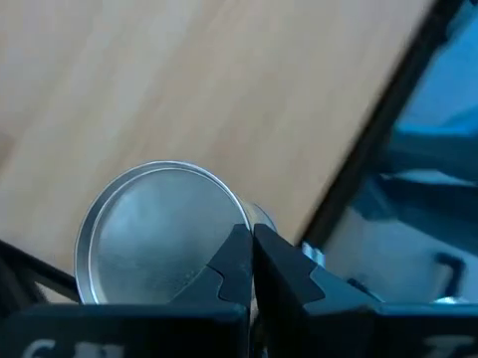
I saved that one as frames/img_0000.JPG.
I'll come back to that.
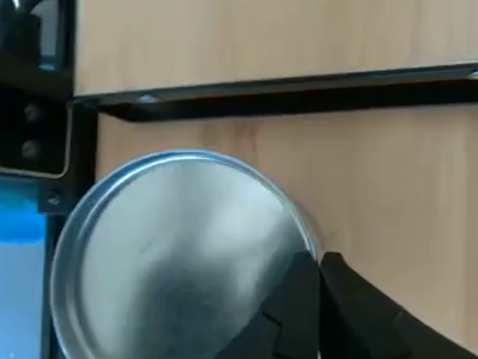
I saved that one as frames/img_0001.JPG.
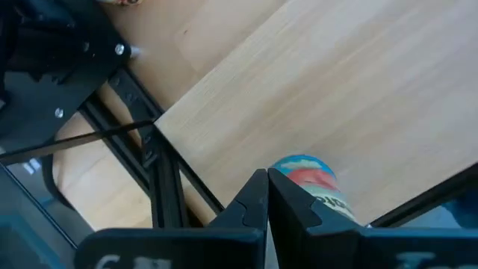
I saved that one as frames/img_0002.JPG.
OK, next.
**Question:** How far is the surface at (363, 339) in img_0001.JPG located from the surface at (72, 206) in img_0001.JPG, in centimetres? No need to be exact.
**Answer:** 21

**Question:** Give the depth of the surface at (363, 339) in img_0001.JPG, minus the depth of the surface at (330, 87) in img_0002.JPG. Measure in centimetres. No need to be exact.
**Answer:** -13

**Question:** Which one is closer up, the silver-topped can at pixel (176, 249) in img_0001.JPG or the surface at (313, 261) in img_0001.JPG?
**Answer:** surface at (313, 261) in img_0001.JPG

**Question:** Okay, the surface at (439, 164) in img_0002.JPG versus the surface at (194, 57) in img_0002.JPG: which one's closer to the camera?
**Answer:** surface at (439, 164) in img_0002.JPG

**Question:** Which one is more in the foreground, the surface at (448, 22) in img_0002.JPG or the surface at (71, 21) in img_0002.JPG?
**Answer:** surface at (448, 22) in img_0002.JPG

